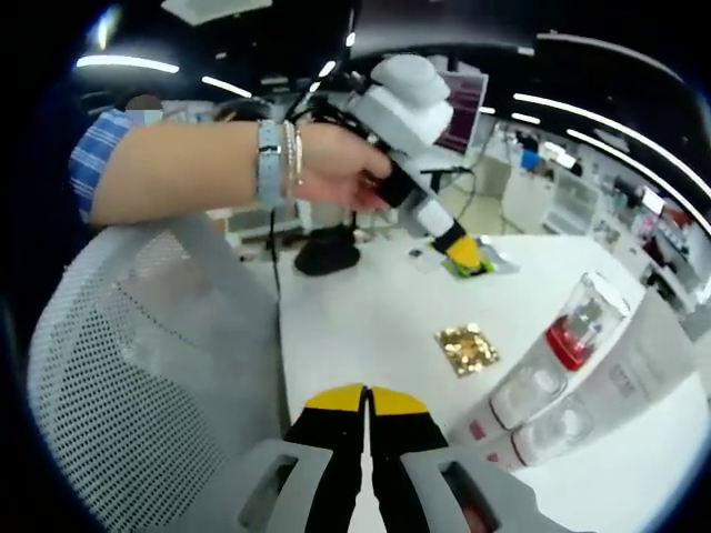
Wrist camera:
Judging by eye, the point at 534,240 is 0.53 meters from the camera.
Depth-wise, of the point at 289,225 and the point at 272,168, the nearer is the point at 272,168.
From where the picture was taken, the point at 336,414 is about 0.07 meters away.
Along the camera's viewing axis, the point at 442,152 is 0.51 meters out.
Of the point at 492,122 and the point at 364,187, the camera is closer to the point at 364,187.
